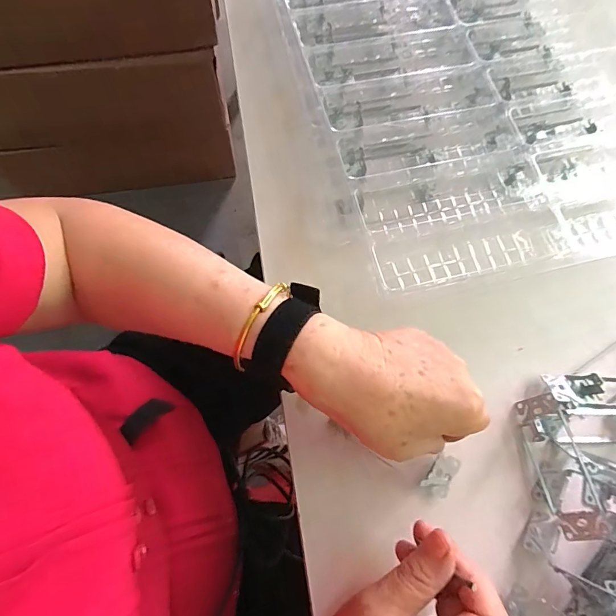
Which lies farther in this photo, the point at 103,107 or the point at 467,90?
the point at 103,107

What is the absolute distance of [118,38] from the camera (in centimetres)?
83.7

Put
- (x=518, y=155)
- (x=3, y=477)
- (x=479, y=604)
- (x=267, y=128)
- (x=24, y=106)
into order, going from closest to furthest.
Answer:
(x=3, y=477) → (x=479, y=604) → (x=518, y=155) → (x=267, y=128) → (x=24, y=106)

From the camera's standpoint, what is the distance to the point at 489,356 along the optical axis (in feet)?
1.225

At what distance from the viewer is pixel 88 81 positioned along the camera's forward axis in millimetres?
903

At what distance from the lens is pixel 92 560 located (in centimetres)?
21.2

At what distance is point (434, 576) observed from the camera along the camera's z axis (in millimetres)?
245

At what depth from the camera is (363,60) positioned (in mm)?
431

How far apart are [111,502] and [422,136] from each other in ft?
1.286

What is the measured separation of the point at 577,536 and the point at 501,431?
0.086 meters

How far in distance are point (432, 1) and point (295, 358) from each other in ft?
1.443

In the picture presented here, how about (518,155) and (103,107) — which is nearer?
(518,155)

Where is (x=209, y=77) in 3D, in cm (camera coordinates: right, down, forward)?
(-22.6, -52.8, 94.8)

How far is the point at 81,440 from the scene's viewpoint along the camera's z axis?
0.240 meters

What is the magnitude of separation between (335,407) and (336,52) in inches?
14.29

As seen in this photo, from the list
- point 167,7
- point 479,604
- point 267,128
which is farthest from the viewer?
point 167,7

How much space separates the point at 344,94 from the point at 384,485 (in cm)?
36.1

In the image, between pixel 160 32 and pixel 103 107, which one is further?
pixel 103 107

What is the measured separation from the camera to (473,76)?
423 mm

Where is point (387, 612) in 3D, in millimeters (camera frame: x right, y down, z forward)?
(47, 178, 242)

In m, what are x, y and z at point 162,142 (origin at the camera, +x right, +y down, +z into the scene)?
(-0.391, -0.445, 1.115)

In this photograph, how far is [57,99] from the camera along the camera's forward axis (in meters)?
0.935

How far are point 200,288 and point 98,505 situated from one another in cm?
13.4
